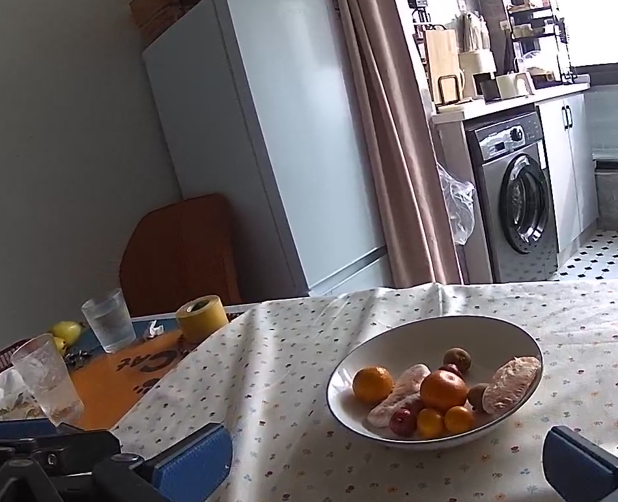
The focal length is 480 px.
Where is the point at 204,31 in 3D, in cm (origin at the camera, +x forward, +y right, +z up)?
(121.7, -30.0, 60.2)

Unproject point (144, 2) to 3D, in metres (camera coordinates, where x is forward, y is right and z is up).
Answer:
(1.383, -0.560, 0.818)

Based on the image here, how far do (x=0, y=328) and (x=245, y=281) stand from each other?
798mm

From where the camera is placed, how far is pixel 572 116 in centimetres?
232.1

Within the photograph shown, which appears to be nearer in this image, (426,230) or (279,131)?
(279,131)

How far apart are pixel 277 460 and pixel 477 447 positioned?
18.9cm

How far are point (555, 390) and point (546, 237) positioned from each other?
1929mm

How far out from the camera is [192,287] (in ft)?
4.54

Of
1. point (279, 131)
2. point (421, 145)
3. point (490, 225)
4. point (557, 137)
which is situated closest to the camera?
point (279, 131)

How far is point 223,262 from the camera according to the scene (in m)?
1.34

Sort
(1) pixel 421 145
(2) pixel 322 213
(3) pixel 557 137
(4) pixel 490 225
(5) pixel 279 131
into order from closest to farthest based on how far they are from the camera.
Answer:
(5) pixel 279 131 → (2) pixel 322 213 → (1) pixel 421 145 → (4) pixel 490 225 → (3) pixel 557 137

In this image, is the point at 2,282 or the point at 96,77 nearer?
the point at 2,282

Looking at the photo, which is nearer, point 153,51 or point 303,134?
point 303,134

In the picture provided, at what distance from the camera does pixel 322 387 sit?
1.747 ft

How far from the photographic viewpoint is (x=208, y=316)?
0.77 meters

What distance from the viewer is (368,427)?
42.0 centimetres

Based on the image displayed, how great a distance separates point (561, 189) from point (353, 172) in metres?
1.40

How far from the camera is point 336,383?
46.6cm

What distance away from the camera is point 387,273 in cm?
150.5

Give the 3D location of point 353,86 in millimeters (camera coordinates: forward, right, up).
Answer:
(1393, 119, 492)

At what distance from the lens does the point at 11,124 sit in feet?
4.12

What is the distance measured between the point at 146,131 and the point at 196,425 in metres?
1.26

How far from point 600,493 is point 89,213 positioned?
5.189 ft
